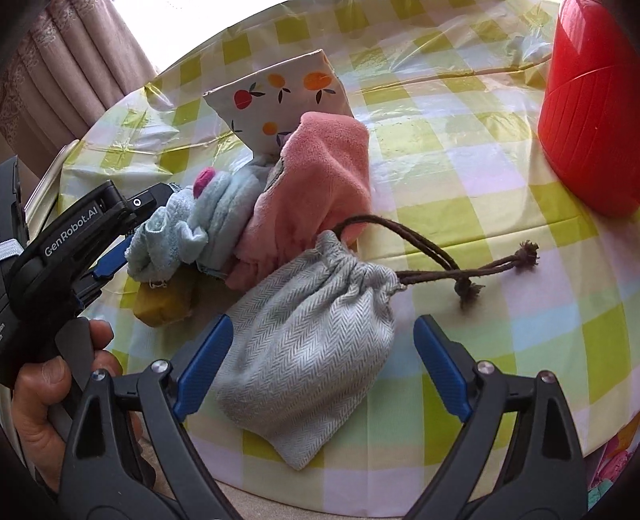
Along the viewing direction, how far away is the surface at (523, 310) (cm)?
roughly 10.3 centimeters

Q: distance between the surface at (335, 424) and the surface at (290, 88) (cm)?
roughly 21.3 centimeters

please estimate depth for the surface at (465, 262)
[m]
roughly 0.131 meters

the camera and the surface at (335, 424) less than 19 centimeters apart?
yes

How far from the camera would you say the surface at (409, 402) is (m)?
roughly 0.104 meters

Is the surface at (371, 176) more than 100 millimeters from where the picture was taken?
yes

